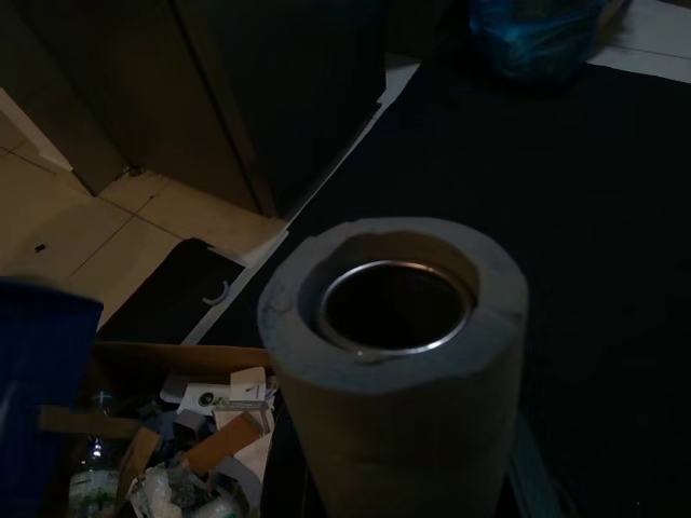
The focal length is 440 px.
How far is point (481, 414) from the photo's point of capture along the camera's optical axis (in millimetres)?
76

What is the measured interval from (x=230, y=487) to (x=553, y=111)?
1.064m

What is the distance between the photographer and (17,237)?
3.522ft

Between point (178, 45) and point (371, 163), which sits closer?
point (178, 45)

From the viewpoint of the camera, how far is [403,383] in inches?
2.70

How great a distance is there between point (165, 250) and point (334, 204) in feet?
1.294

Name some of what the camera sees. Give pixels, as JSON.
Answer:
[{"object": "metal tube", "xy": [396, 314]}]

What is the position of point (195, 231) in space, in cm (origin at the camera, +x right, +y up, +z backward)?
(-34.4, 5.3, -101.2)

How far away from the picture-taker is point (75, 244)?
3.411 feet

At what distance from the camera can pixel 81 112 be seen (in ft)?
3.316

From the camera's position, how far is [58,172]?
113.0cm

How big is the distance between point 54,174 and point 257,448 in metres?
1.014

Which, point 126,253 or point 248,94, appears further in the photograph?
point 126,253

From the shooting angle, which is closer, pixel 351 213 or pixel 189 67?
pixel 189 67

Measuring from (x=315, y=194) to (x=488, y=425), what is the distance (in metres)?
0.961

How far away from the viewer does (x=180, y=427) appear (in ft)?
2.160

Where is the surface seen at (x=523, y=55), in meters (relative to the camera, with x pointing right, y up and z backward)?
(0.433, 0.485, -1.068)

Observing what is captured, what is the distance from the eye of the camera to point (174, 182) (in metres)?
1.116
